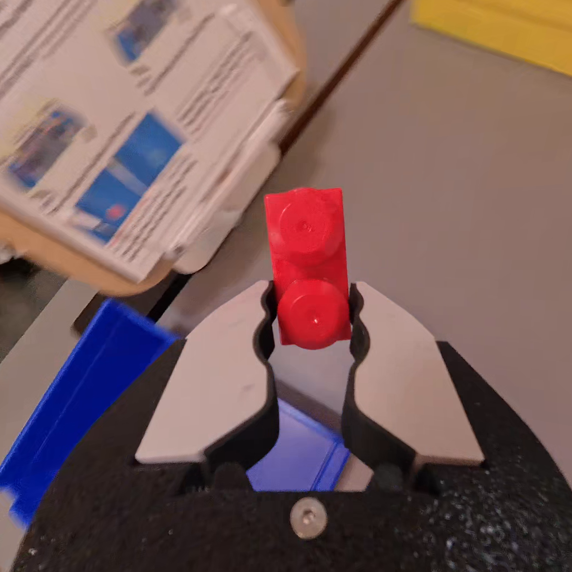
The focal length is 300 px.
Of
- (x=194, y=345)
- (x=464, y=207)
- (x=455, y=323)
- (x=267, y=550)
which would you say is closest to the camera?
(x=267, y=550)

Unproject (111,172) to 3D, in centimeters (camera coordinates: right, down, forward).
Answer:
(-15.3, -9.8, 29.3)

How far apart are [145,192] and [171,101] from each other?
0.085 meters

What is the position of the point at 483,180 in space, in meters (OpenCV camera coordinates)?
(0.248, -0.129, 0.368)

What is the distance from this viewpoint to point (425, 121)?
417 millimetres

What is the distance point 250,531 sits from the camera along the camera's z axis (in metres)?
0.045

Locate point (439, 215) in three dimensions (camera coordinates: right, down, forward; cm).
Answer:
(19.4, -8.6, 37.0)

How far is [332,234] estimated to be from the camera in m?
0.106

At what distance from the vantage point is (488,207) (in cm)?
35.5

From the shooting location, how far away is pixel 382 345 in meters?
0.087

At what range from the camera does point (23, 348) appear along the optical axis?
1.587ft

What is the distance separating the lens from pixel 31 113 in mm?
257

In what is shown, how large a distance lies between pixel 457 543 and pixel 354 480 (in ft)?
1.042

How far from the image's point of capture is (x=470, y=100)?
407 mm

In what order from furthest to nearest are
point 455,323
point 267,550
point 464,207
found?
point 464,207, point 455,323, point 267,550

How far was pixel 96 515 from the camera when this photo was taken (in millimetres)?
52

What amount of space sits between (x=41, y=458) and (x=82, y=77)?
371 mm

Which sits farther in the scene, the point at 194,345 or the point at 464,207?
the point at 464,207

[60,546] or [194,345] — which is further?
[194,345]

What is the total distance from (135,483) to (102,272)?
0.975 feet

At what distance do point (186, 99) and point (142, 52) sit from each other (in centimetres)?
4.3

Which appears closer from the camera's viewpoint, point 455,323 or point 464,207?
point 455,323

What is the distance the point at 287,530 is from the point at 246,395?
0.032m
